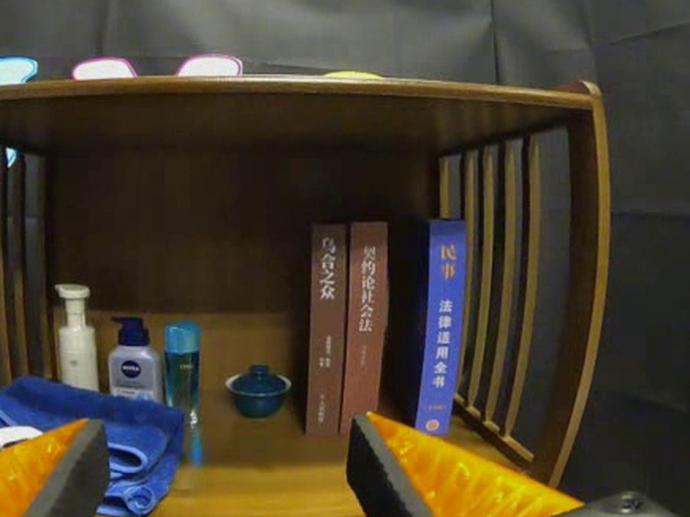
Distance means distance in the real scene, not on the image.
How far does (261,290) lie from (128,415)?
0.297 metres

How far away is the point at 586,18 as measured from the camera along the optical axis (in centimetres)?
93.9

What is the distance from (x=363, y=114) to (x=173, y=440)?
0.372 m

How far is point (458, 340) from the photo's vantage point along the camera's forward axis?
533 millimetres

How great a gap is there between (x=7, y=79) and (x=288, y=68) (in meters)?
0.589

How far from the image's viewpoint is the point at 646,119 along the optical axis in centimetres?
83.5

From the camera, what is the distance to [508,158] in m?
0.515

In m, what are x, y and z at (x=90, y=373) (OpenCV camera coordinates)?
(-0.284, 0.160, 0.533)

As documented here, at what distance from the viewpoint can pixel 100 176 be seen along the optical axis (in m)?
0.633

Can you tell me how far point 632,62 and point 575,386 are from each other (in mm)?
814

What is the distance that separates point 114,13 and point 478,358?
97.8 cm

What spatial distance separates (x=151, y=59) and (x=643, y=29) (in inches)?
39.66

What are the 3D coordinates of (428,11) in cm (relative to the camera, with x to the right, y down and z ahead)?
(21.8, -62.5, 104.5)

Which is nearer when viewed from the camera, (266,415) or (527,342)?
(527,342)

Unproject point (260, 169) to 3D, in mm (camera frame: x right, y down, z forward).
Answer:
(-110, -135, 672)

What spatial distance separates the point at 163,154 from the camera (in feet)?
2.090

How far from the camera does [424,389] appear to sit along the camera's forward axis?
0.537 metres

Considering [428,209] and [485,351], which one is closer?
[485,351]

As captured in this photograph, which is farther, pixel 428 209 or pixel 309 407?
pixel 428 209

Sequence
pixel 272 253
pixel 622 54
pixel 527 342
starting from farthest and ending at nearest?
pixel 622 54, pixel 272 253, pixel 527 342

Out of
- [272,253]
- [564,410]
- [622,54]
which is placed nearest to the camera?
[564,410]

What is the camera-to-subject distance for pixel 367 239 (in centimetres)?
53.0

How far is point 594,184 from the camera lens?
0.377 meters
